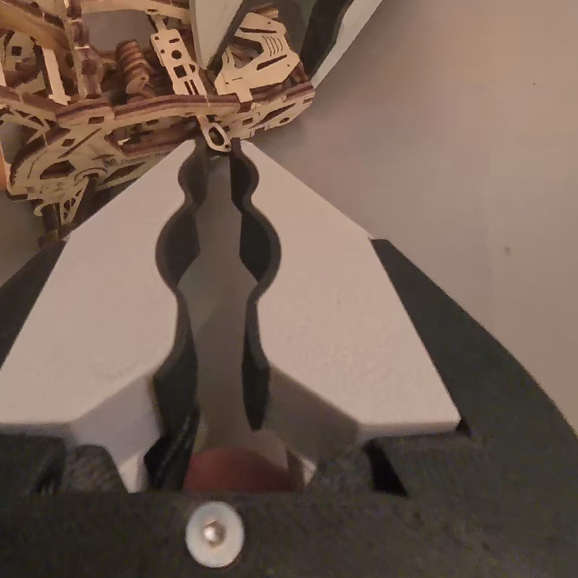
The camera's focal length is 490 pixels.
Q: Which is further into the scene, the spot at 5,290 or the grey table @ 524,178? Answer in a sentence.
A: Out of the spot at 5,290 and the grey table @ 524,178, the one further from the camera is the grey table @ 524,178.
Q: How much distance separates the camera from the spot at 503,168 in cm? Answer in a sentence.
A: Relative to the camera, the spot at 503,168 sits at a depth of 16.1 cm.
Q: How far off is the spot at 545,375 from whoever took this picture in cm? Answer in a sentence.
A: The depth of the spot at 545,375 is 15.5 cm.
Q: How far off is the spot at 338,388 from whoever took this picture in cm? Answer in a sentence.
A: Along the camera's viewing axis, the spot at 338,388 is 7.3 cm out.
